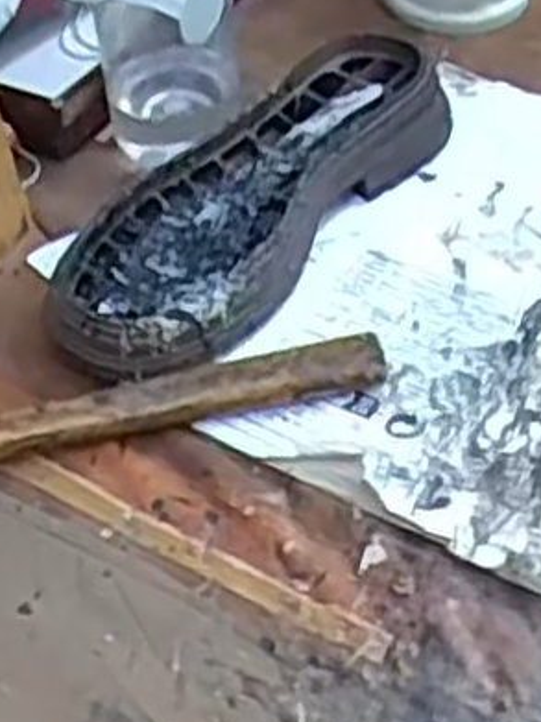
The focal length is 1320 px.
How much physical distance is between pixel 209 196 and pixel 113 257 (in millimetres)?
62

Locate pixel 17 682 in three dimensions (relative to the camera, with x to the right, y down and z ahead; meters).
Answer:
(-0.096, 0.122, 0.496)

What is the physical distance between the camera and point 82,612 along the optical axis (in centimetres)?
51.4

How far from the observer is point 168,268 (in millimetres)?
620

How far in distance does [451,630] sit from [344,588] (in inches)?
1.75

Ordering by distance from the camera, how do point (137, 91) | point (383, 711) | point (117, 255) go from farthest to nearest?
1. point (137, 91)
2. point (117, 255)
3. point (383, 711)

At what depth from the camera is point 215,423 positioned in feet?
1.871

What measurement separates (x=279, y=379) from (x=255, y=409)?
17 mm

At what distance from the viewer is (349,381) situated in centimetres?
56.9

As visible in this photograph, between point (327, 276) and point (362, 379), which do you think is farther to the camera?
point (327, 276)

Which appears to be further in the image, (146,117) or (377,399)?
(146,117)

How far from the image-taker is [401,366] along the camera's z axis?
587mm

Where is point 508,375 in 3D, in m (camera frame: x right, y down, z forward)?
(0.103, 0.007, 0.581)

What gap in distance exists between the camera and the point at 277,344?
1.948 ft

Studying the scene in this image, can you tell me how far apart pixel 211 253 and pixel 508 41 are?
0.781 feet

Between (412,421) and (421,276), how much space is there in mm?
94

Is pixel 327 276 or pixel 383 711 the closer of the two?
pixel 383 711

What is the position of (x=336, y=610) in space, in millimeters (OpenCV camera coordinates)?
(25, 96, 510)

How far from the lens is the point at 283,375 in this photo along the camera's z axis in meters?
0.566

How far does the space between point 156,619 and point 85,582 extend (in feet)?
0.112

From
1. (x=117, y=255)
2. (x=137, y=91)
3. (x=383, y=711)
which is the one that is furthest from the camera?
(x=137, y=91)

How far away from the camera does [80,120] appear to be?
72.5 cm

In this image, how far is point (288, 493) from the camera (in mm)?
547
